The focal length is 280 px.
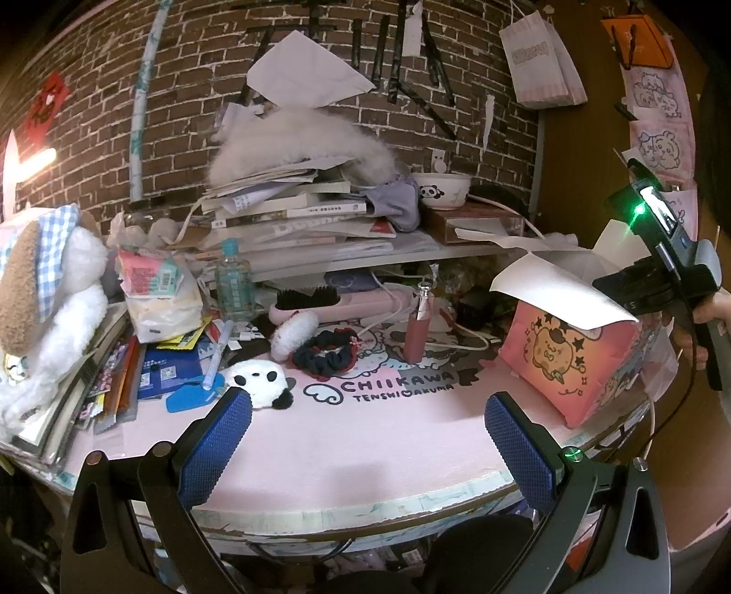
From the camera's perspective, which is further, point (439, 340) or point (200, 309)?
point (439, 340)

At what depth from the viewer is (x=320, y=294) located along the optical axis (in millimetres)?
364

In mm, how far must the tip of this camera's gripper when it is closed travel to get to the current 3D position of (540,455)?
85

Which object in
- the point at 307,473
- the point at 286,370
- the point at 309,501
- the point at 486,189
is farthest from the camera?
the point at 486,189

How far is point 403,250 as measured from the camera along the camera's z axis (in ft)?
1.32

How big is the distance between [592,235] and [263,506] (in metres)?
0.82

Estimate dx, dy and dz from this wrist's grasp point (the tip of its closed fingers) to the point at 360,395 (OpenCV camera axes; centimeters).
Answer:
(-0.5, 4.8, 13.7)

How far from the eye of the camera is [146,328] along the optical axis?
0.26 m

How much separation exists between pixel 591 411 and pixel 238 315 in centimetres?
44.5

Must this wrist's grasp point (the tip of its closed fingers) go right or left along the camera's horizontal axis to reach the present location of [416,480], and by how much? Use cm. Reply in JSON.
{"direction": "right", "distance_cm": 4.0}

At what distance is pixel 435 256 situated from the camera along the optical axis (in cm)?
41.5

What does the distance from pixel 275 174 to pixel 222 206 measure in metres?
0.10

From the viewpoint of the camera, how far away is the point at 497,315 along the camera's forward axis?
41.0cm

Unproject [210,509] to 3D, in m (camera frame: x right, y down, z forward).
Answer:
(-0.112, 0.143, 0.143)

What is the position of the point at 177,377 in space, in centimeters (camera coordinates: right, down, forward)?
(-20.5, 7.2, 25.2)

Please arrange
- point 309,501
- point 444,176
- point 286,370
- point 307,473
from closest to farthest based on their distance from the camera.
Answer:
point 309,501
point 307,473
point 286,370
point 444,176

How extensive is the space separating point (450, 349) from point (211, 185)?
49.1 centimetres

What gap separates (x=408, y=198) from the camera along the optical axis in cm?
44.3

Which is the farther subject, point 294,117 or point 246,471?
point 294,117

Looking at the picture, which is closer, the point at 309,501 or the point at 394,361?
the point at 309,501

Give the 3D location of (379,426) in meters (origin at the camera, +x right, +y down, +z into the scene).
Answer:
(0.012, 0.101, 0.235)

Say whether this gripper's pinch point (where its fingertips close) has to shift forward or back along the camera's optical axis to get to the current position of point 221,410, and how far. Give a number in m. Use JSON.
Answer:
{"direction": "back", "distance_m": 0.046}

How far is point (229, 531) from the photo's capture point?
0.435 ft

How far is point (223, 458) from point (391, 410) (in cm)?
19.4

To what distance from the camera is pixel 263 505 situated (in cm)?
15.7

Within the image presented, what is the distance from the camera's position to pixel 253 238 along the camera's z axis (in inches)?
14.79

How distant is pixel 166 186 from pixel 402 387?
0.75 metres
